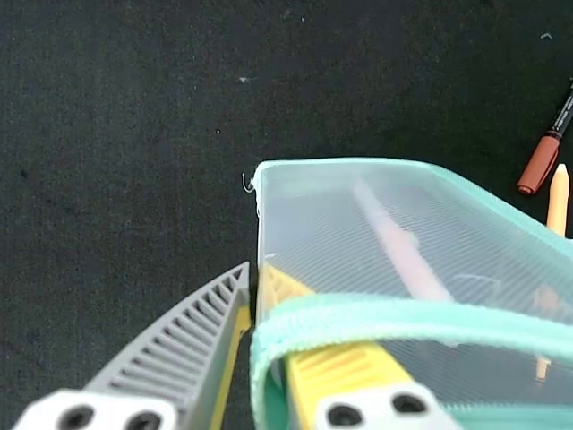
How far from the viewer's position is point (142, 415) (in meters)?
0.07

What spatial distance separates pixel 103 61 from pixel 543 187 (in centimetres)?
31.6

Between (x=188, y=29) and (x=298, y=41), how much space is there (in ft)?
0.26

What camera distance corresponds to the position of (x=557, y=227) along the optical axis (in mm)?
277

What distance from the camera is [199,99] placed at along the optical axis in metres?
0.28

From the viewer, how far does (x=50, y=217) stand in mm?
280

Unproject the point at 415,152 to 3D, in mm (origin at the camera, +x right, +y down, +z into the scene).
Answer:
(96, -39, 281)

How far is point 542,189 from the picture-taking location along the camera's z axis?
28.0cm

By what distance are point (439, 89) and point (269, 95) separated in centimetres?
11.8

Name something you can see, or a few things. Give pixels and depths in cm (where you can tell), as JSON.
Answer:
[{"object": "red-capped pen", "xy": [543, 163], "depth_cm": 27.6}, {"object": "orange pencil", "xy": [557, 200], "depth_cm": 27.9}, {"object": "teal mesh pouch", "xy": [394, 243]}]

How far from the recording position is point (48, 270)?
279 millimetres

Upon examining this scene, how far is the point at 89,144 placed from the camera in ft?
0.92

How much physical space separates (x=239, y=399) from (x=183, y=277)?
9.2 centimetres

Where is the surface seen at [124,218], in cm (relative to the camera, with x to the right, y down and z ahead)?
(-10.5, 0.6, 28.0)

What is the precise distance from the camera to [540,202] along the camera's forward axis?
0.28 metres
